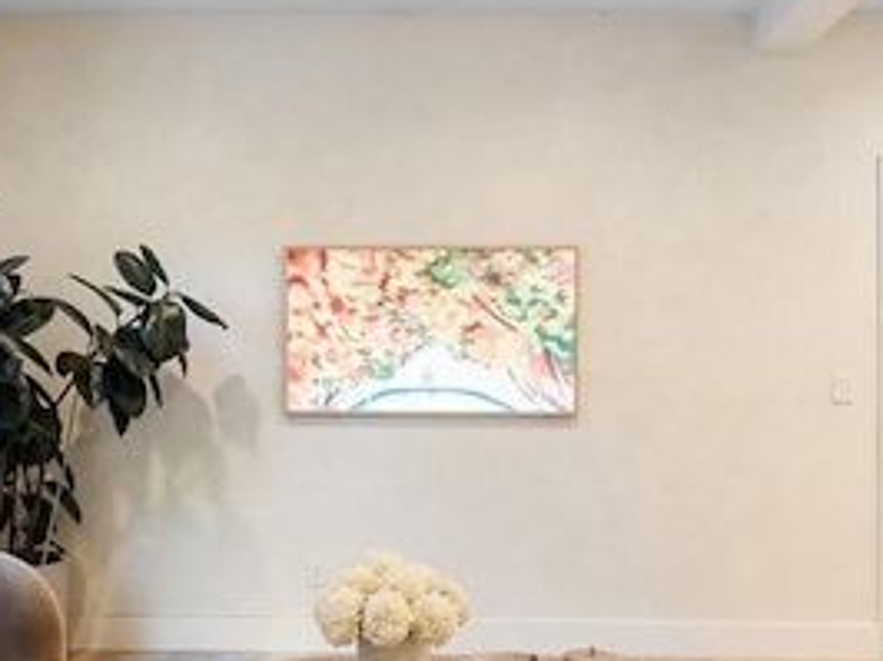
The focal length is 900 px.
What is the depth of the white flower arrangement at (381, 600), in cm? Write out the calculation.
Edges: (313, 607), (467, 606)
Real size ≈ 34.4 cm
Size in pixels = √((467 − 313)² + (607 − 606)²) = 154 px
Depth = focal length × real size / size in pixels = 900 × 34.4 / 154 = 201.0 cm
